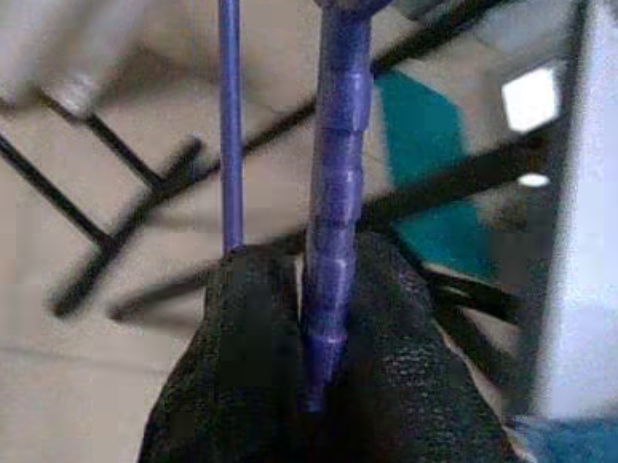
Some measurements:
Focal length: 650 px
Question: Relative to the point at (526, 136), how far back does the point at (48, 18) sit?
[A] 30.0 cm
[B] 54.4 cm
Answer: A

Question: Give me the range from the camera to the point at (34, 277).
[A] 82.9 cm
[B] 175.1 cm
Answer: A

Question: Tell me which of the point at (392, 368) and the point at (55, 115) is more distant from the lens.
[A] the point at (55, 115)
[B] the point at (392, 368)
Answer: A

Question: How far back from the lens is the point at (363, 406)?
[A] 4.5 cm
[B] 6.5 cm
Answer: B

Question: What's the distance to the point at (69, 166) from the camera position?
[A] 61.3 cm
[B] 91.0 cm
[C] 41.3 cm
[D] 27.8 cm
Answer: B

